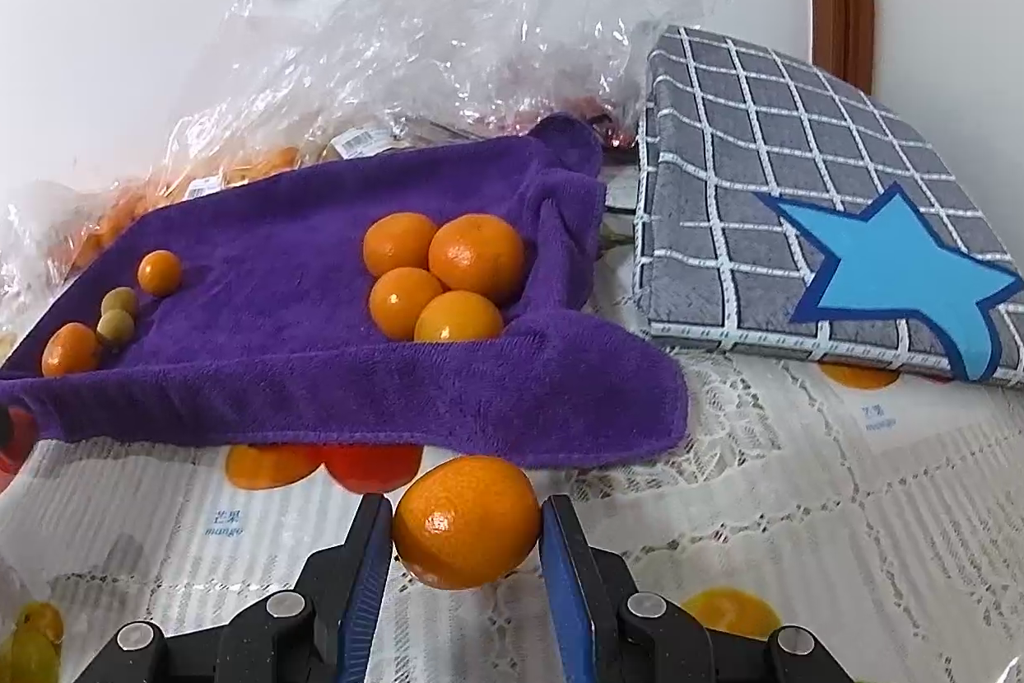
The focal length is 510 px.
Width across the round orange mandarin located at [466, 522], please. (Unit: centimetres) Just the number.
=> 3.4
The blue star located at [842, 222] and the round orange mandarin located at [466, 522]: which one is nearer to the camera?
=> round orange mandarin
